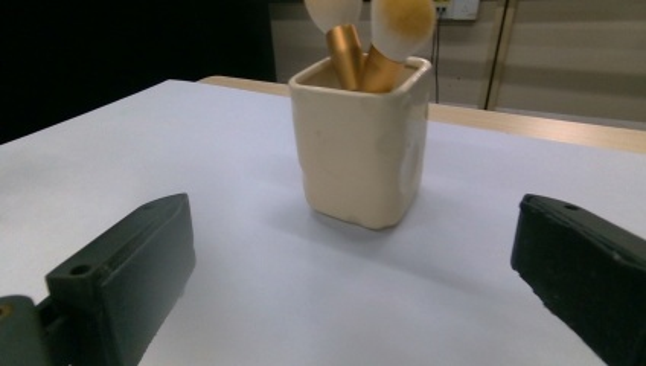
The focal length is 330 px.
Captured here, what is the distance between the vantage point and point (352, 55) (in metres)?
0.239

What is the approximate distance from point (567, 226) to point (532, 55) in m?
1.429

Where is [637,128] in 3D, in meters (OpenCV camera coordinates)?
(1.103, -0.187, 1.151)

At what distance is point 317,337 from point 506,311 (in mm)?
109

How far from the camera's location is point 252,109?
47.4 cm

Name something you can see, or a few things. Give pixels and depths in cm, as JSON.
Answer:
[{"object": "cup", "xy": [363, 144], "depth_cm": 20.6}]

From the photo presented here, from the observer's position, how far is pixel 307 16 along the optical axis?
58.63 inches

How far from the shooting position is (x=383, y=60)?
0.178 meters

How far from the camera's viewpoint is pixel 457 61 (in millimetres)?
1341

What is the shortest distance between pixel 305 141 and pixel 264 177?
0.359ft

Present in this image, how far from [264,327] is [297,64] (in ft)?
5.251

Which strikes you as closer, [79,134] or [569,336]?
[569,336]

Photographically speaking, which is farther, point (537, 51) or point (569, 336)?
point (537, 51)

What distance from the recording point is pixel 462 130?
36.7 centimetres

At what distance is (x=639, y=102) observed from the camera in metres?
1.113

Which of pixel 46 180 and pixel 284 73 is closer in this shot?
pixel 46 180

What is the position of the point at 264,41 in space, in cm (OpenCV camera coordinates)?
(-24.2, -58.6, 137.9)

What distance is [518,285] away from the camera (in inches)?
7.91
